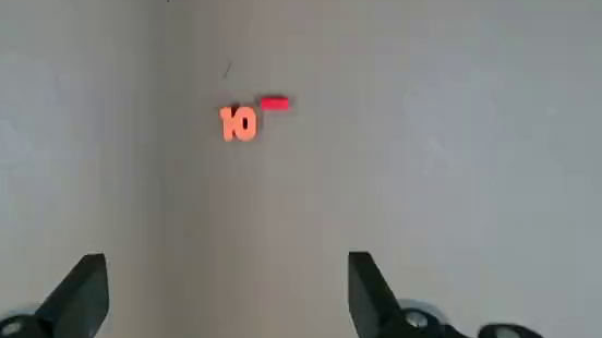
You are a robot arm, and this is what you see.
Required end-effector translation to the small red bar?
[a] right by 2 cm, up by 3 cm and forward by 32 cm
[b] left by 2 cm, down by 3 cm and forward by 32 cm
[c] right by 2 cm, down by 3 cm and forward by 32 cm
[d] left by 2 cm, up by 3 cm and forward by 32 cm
[a]

